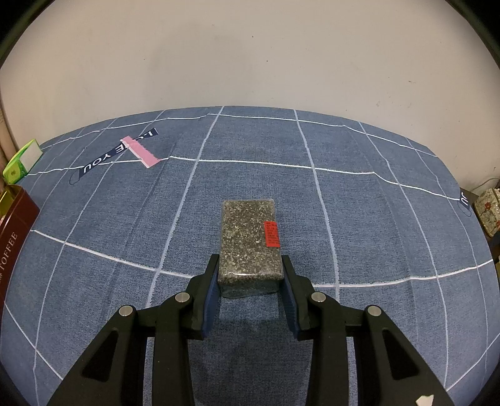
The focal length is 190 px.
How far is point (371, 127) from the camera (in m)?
0.286
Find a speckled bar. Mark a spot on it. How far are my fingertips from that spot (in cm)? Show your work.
Where the fingertips would meet: pixel (250, 265), depth ≈ 12.9 cm
Speckled bar: pixel (250, 244), depth ≈ 11.1 cm
Ahead = object depth − fingertip depth = 11.1 − 12.9 = -1.8 cm
Right of the fingertips ≈ 0.0 cm
Down from the fingertips ≈ -1.8 cm
Total distance = √(ahead² + right² + down²) = √((-1.8)² + 0.0² + (-1.8)²) = 2.5 cm
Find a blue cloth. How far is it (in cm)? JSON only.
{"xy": [375, 225], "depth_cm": 15.0}
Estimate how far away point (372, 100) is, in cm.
25.8
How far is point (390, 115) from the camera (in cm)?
26.8
